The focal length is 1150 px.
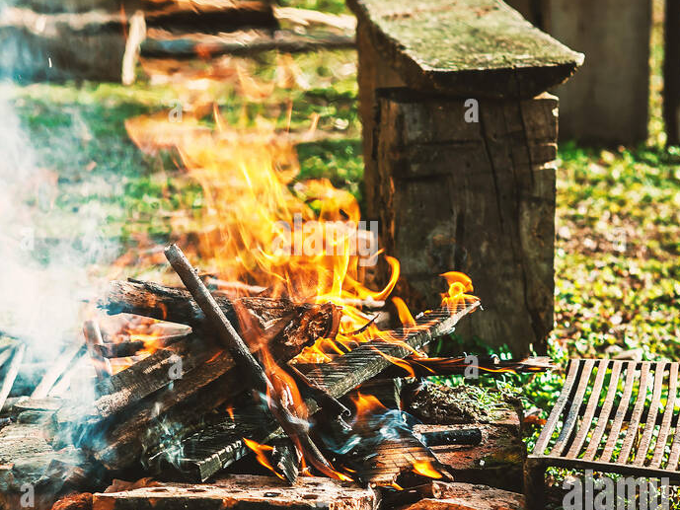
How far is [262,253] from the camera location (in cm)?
512

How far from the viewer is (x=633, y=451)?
3810mm

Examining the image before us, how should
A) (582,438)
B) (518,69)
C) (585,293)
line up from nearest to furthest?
(582,438) → (518,69) → (585,293)

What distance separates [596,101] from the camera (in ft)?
27.6

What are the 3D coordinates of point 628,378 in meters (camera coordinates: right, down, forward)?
(1.11, 0.48, 4.45)

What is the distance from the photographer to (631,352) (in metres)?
5.49

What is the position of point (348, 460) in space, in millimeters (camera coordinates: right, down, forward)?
(31, 727, 4061)

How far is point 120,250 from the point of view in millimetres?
6401

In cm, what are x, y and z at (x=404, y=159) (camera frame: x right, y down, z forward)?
(27, -40, 487)

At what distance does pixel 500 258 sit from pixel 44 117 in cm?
440

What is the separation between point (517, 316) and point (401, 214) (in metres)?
0.71

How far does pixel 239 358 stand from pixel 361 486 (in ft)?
2.01

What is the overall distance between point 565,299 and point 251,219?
5.80 feet

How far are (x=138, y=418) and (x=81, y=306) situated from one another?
1.53 meters

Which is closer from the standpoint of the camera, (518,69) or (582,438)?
(582,438)

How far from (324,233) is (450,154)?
660 millimetres

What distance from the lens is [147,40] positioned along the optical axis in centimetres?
969

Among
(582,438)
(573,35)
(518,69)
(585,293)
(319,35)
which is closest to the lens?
(582,438)

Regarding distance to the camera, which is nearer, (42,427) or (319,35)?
(42,427)

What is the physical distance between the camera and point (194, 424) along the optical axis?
399 centimetres

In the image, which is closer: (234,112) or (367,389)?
(367,389)

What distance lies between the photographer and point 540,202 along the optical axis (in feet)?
16.3

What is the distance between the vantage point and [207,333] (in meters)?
4.12
